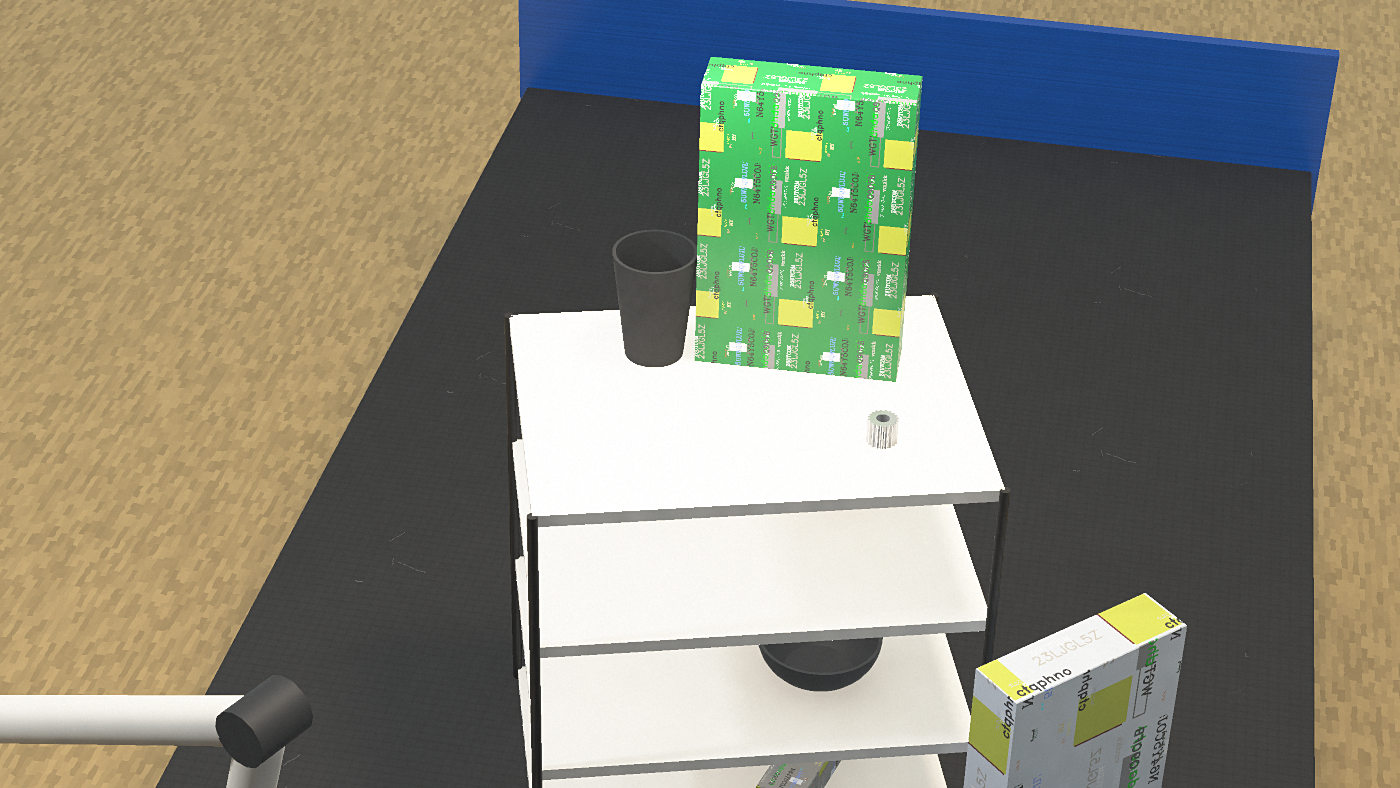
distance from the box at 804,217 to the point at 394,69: 307cm.
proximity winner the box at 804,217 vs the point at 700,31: The box at 804,217.
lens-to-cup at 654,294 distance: 231cm.
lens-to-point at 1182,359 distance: 319cm.
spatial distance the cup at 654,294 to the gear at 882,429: 24cm.
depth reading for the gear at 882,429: 226cm.
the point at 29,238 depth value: 466cm.
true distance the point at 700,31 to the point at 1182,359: 87cm.
